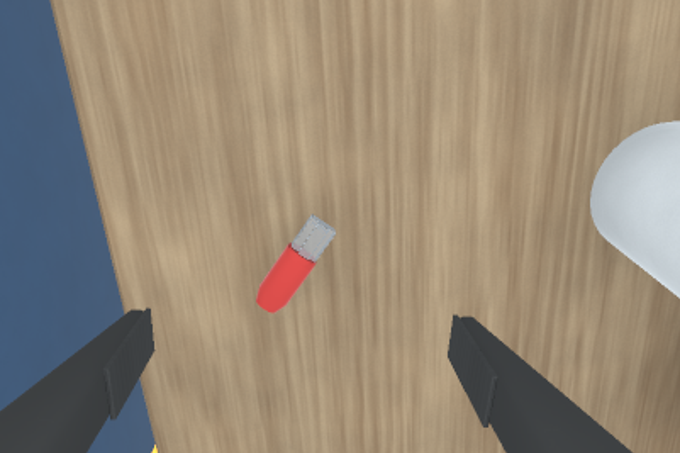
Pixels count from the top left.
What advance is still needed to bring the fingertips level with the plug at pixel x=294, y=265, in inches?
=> ~2.0 inches.
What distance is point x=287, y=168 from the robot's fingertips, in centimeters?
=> ~7.7 centimeters.
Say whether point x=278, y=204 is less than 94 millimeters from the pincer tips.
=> Yes.
